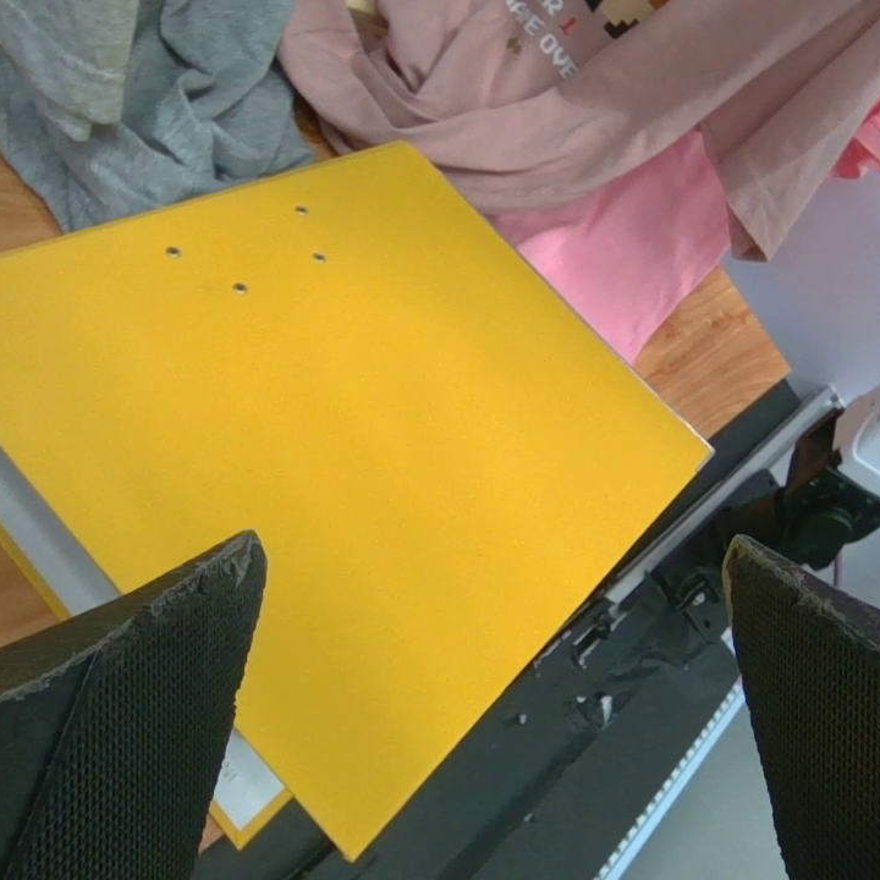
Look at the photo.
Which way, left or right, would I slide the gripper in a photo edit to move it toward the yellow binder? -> left
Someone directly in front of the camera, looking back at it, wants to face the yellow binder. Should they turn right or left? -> right
